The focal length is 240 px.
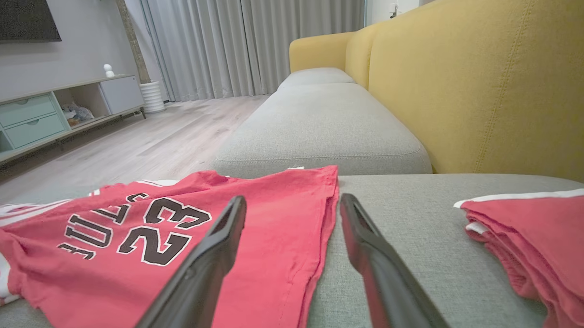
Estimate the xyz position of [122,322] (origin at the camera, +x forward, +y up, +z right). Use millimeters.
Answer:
(170, -124, -134)

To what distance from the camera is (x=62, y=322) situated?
0.17m

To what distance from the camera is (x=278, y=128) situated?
27.30 inches

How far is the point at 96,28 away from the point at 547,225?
358.1cm

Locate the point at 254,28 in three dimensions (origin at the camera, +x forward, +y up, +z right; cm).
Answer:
(331.4, 181.8, -49.9)

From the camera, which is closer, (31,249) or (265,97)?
(31,249)

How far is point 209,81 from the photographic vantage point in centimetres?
363.0

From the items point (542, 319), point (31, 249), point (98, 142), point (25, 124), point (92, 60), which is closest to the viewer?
point (542, 319)

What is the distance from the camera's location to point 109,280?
7.84 inches

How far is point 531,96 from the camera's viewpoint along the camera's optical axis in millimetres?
401

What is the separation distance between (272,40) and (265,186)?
349.5 centimetres

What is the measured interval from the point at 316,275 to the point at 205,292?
0.491ft

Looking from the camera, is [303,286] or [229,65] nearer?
[303,286]

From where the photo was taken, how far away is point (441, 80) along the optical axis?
1.939ft

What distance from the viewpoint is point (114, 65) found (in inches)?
107.40

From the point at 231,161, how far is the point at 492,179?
0.52 meters

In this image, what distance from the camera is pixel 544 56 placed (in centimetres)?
37.6

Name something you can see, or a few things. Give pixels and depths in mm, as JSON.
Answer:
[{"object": "yellow sofa backrest", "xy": [486, 87], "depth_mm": 443}, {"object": "garment", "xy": [279, 193], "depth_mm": 316}]
